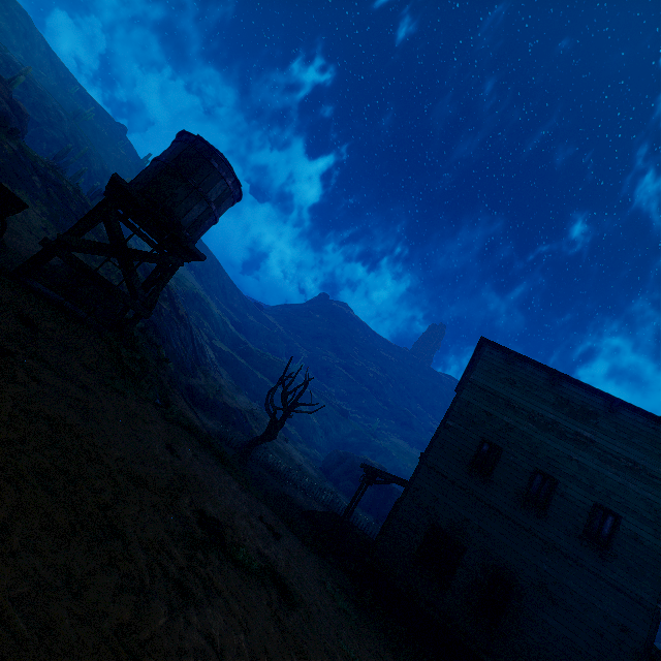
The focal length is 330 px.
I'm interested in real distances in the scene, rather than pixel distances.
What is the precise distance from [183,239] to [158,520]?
793 centimetres

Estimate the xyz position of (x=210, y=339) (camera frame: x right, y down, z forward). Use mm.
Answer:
(-18783, 1370, 51594)

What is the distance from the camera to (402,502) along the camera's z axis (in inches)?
504

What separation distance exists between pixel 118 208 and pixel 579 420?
721 inches

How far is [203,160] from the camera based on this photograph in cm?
1000

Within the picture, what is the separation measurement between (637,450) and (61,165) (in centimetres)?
4819

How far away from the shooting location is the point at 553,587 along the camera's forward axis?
10.9 metres

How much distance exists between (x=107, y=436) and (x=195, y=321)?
48633 millimetres

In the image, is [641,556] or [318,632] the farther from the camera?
[641,556]

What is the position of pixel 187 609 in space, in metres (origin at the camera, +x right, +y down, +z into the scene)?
(-1.23, 2.40, 2.84)

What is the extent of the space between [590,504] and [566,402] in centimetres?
365

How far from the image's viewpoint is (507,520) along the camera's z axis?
1196 cm

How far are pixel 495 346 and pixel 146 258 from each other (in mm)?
13956

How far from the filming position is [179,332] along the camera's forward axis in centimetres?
2855

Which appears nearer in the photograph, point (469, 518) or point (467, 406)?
point (469, 518)

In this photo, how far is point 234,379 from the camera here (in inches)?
2003

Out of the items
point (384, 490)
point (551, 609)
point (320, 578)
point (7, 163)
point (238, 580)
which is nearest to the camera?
point (238, 580)

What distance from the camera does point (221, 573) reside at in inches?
162

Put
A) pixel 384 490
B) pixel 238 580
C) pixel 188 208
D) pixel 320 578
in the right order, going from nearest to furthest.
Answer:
pixel 238 580, pixel 320 578, pixel 188 208, pixel 384 490

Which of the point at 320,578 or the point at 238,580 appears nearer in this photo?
the point at 238,580

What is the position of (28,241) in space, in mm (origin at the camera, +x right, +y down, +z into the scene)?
(-13061, -3863, 14289)

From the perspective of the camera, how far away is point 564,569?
11.1 metres

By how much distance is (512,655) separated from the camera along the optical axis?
34.1 ft
